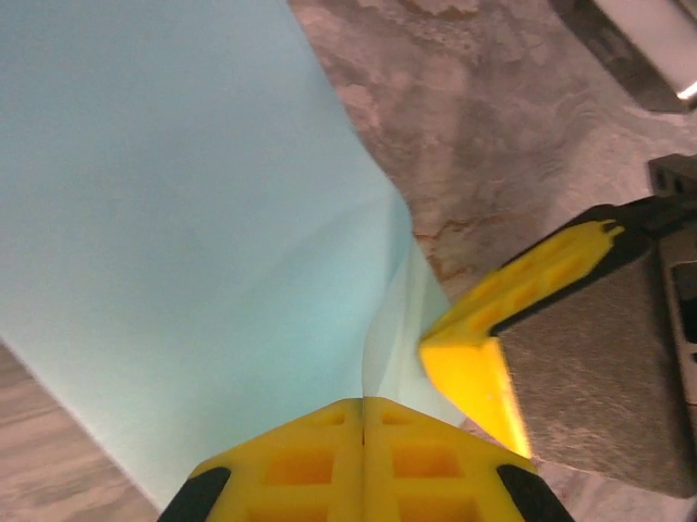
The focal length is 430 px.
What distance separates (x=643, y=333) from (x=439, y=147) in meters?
0.083

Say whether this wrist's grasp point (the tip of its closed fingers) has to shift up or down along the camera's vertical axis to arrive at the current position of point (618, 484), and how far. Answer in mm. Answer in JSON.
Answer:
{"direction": "down", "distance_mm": 68}

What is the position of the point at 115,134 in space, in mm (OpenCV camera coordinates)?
(-53, -29, 95)

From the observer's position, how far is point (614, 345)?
3.55 inches

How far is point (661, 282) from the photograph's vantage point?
8.6 cm

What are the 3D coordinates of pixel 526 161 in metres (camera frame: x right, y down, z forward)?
(0.067, -0.039, 0.165)

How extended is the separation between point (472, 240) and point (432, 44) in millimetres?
68

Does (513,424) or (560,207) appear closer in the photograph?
(513,424)

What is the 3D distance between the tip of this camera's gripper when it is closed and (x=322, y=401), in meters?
0.029

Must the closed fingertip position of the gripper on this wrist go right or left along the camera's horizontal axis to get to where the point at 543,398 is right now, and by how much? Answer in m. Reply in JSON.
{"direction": "right", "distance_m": 0.043}

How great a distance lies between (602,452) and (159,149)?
125mm

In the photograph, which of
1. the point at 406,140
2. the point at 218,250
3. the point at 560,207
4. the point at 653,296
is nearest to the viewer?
the point at 653,296

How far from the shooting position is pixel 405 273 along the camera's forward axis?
135mm

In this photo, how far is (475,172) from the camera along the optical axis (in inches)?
5.96

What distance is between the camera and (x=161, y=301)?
0.099 m

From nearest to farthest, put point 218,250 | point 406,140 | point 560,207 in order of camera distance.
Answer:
point 218,250
point 406,140
point 560,207

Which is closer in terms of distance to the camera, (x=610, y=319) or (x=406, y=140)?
(x=610, y=319)

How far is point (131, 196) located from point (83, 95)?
2.3 centimetres

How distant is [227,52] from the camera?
107 mm

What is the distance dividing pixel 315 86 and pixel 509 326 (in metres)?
0.082

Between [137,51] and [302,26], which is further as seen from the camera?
[302,26]

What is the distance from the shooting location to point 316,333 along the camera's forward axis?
119 millimetres

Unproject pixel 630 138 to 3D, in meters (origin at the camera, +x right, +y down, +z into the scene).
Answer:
(0.134, -0.060, 0.205)

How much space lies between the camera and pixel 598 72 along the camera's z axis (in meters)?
0.192

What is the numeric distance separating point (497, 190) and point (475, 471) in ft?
0.382

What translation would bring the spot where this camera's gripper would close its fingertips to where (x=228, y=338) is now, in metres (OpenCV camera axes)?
(-0.033, -0.016, 0.014)

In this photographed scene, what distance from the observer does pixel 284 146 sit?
0.377ft
